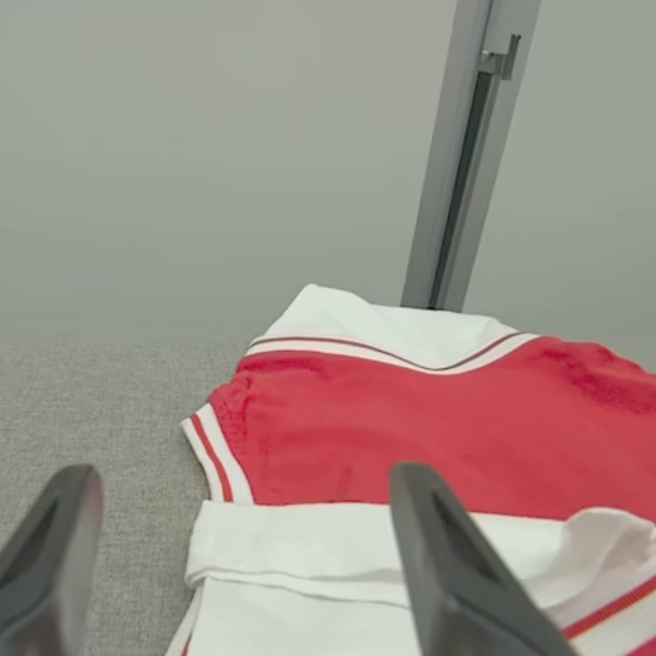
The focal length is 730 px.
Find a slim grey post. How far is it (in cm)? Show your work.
Pixel: (496, 17)
Edge pixels: (444, 76), (517, 92)
Size in the image = sqrt((517 - 444)^2 + (92 - 76)^2) = 75 px
True size ≈ 6.5 cm
Depth = focal length * true size / size in the image = 730 * 6.5 / 75 = 63.3 cm
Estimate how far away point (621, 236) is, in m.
0.710
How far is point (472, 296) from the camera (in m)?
0.742
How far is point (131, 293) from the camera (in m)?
0.735
